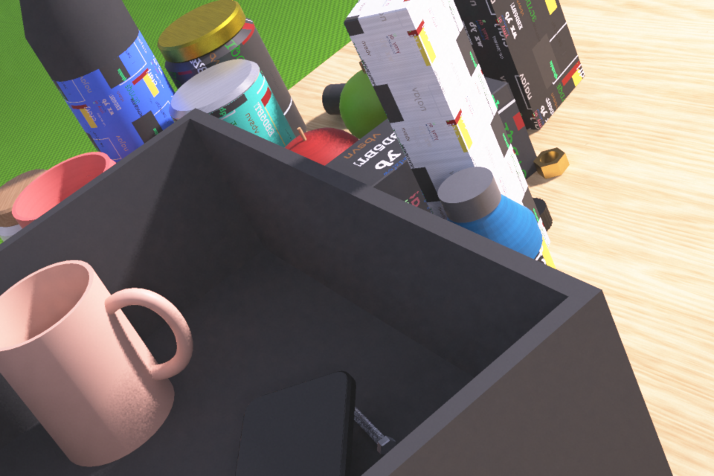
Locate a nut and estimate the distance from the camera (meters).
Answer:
[551,163], 0.754 meters

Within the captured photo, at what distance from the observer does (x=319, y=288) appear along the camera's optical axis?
762 mm

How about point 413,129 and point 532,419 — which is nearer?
point 532,419

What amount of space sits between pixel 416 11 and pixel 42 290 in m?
0.311

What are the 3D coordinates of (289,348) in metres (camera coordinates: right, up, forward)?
(-0.043, -0.070, 0.722)

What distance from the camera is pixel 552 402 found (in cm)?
46.4

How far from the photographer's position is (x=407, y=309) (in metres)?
0.650

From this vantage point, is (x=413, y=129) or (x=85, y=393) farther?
(x=85, y=393)

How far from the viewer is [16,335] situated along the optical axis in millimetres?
719

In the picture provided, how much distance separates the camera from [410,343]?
676mm

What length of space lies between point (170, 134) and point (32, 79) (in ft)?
11.092

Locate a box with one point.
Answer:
(435, 95)

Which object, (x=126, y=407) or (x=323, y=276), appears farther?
(x=323, y=276)

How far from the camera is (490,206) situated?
57.5 centimetres

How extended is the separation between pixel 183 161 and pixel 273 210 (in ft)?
0.257

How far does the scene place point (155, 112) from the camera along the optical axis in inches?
34.15

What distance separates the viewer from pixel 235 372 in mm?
725

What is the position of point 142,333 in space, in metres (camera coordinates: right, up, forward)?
(-0.151, -0.067, 0.798)

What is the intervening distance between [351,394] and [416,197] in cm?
16.6
